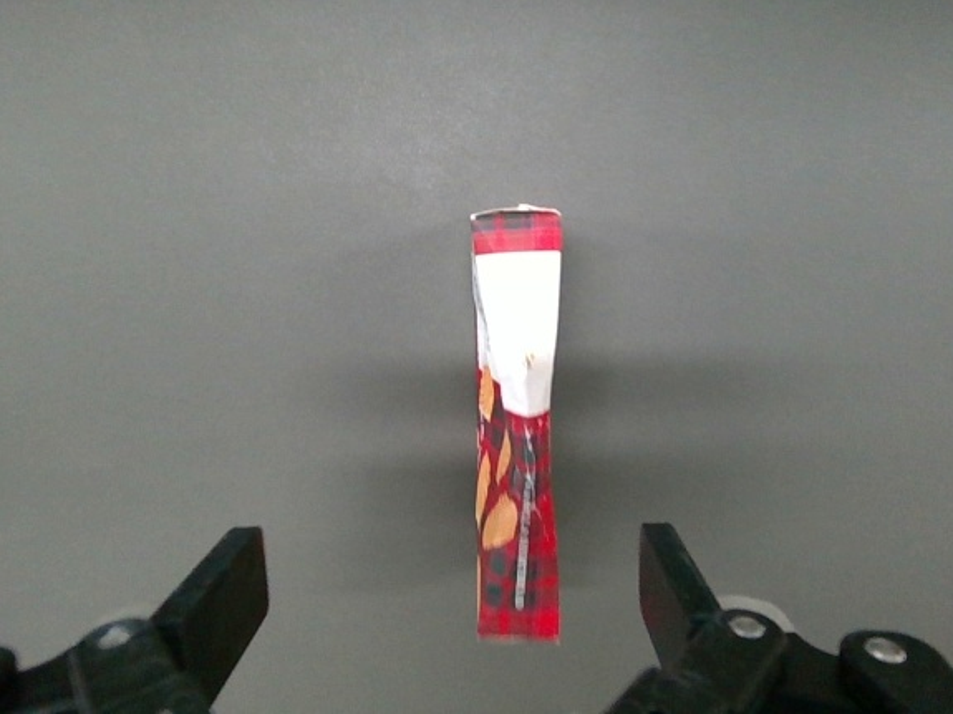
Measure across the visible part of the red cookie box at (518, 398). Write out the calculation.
True size ≈ 20.9 cm
Edges: (515, 207), (523, 638)
Size in pixels = √((523 - 515)² + (638 - 207)²) = 431 px
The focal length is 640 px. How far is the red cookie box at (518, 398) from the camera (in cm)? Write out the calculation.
Depth = focal length × true size / size in pixels = 640 × 20.9 / 431 = 31.0 cm
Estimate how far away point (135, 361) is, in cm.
40.6
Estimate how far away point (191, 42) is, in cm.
38.0
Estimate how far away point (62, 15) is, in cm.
37.9
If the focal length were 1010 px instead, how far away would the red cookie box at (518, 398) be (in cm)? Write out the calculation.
Depth = focal length × true size / size in pixels = 1010 × 20.9 / 431 = 49.0 cm
